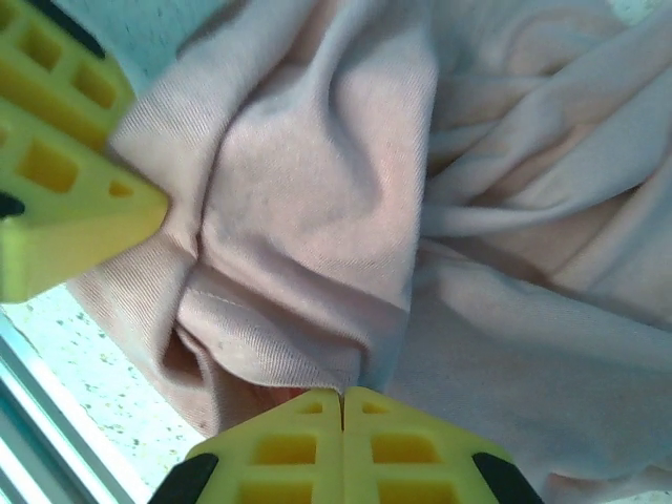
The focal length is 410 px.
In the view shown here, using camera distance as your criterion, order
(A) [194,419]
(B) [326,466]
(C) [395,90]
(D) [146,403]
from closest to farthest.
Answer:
(B) [326,466] < (C) [395,90] < (A) [194,419] < (D) [146,403]

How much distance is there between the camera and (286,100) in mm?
96

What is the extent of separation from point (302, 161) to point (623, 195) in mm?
119

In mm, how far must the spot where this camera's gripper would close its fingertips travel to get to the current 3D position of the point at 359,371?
18

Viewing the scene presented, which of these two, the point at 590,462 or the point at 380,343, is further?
the point at 590,462

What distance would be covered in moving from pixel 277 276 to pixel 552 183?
10.2cm

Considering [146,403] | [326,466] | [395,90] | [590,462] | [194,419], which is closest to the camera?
[326,466]

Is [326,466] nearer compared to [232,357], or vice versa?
[326,466]

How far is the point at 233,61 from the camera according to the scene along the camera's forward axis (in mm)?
95

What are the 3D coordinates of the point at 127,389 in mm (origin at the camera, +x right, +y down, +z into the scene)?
(-108, 68, 210)

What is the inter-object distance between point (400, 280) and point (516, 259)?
0.070 meters

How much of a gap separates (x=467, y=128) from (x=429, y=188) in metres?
0.029

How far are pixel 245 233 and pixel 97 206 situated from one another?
3.5cm

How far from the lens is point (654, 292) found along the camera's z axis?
0.149 metres

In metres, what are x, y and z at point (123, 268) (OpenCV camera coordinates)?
(-0.055, 0.003, 0.105)

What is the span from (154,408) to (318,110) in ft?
0.596

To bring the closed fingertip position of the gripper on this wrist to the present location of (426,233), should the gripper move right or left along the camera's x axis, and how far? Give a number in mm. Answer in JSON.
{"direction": "right", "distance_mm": 34}

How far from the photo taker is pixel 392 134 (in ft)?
0.332

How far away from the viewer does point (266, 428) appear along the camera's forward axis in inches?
2.83

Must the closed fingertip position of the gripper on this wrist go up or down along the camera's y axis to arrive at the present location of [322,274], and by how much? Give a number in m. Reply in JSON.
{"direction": "up", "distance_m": 0.029}

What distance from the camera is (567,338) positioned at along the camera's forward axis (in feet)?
0.482

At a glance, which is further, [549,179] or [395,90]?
[549,179]

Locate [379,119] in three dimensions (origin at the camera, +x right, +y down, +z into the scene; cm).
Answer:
(1.0, -3.4, 10.1)

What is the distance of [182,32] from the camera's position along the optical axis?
0.226m

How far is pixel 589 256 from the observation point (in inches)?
5.85

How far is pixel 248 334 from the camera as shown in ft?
0.328

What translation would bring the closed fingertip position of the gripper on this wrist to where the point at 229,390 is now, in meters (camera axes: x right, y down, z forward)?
(-0.030, 0.001, 0.017)
